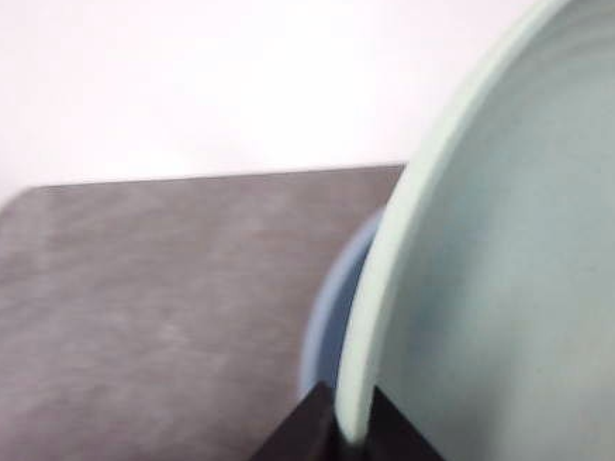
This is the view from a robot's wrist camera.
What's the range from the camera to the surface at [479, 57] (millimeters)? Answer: 493 millimeters
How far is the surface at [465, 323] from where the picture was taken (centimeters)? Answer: 14.0 centimeters
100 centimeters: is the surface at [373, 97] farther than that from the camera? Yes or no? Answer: No
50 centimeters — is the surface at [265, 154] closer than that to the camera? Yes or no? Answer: No
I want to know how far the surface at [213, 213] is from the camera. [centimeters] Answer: 70.7 centimeters
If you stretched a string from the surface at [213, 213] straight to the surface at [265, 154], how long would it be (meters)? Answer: 0.087 meters
